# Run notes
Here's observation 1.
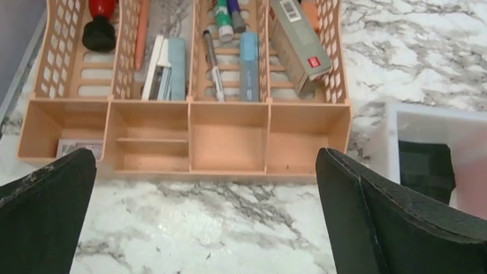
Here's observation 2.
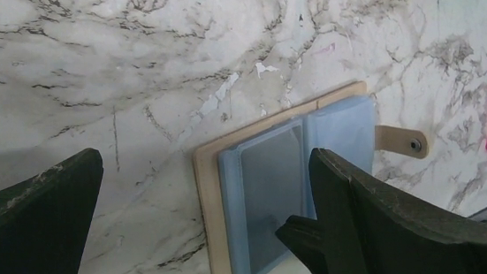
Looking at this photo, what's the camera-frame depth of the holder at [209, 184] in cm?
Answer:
Approx. 21.5 centimeters
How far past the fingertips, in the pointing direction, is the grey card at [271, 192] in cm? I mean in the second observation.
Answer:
Approx. 3.1 centimeters
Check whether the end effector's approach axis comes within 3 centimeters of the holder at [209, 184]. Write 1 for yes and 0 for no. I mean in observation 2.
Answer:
0
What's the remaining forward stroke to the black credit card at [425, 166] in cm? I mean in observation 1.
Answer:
Approx. 15.0 centimeters
